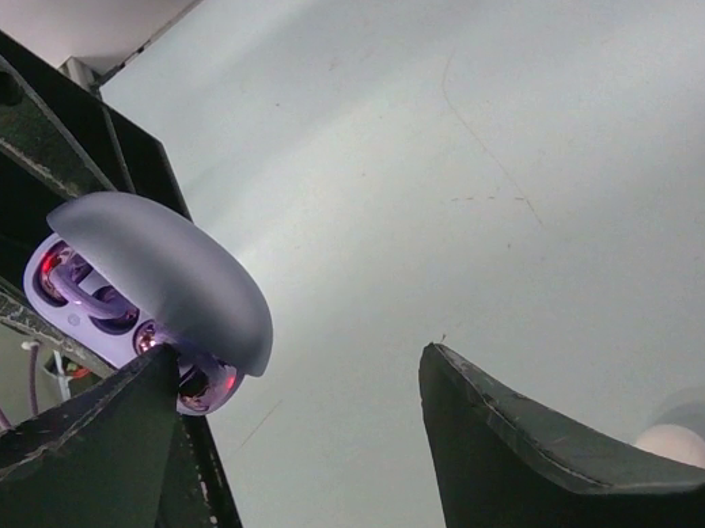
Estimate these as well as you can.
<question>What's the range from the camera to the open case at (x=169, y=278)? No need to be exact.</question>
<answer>0.12 meters.</answer>
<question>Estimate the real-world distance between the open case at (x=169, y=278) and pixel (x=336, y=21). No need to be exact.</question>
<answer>0.47 meters.</answer>
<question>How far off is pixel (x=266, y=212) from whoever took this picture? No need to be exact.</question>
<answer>0.51 meters.</answer>
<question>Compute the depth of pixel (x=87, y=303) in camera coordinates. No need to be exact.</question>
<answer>0.14 meters.</answer>
